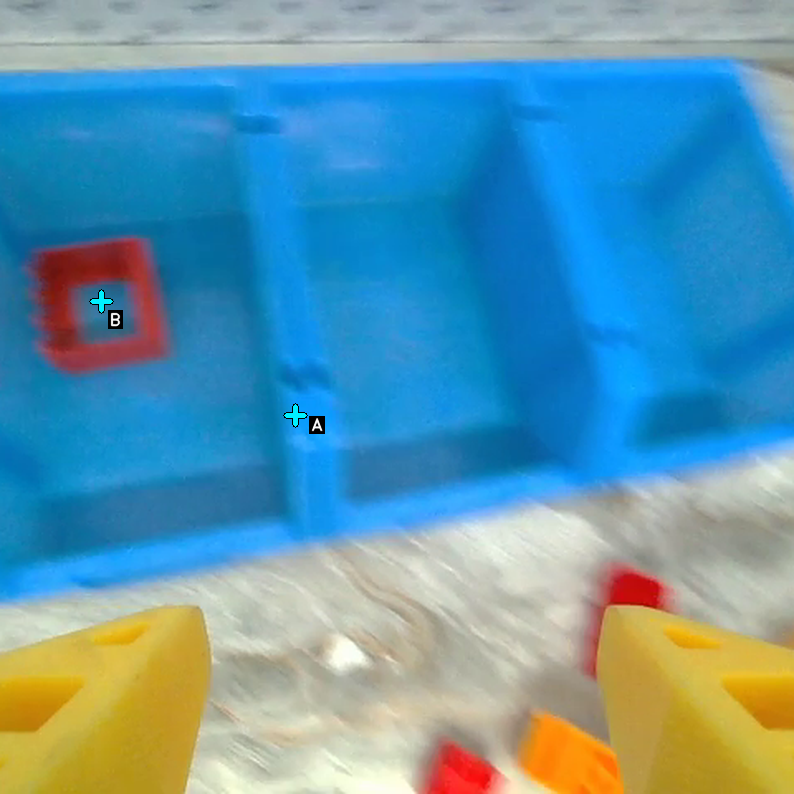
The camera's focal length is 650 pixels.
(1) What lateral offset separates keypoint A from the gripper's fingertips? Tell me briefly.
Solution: Something like 45mm to the left.
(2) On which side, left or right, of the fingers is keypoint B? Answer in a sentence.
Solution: I'd say left.
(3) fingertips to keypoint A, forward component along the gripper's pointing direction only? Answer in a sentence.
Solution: It's 177mm.
